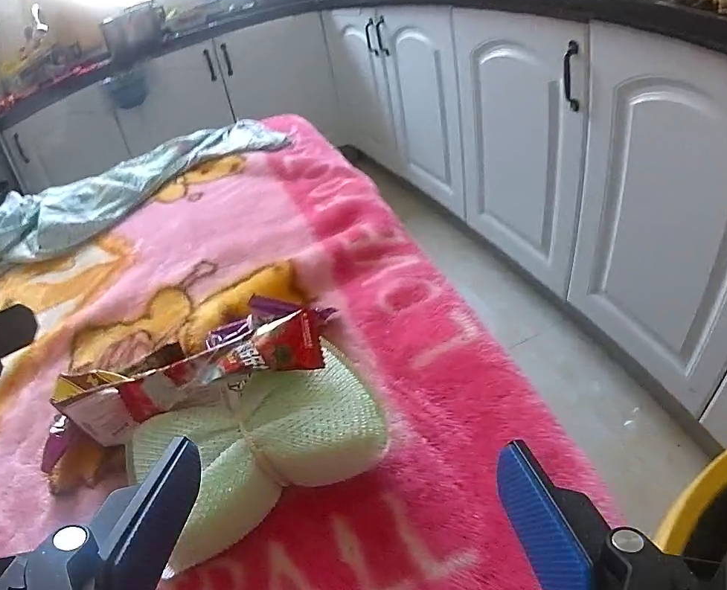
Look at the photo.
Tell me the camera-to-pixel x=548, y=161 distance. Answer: ~82.2 cm
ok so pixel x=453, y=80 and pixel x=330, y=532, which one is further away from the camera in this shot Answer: Pixel x=453, y=80
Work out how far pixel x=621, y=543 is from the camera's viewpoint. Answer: ~6.5 cm
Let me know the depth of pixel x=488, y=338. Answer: ~26.5 cm
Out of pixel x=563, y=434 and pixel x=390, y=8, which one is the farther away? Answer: Pixel x=390, y=8
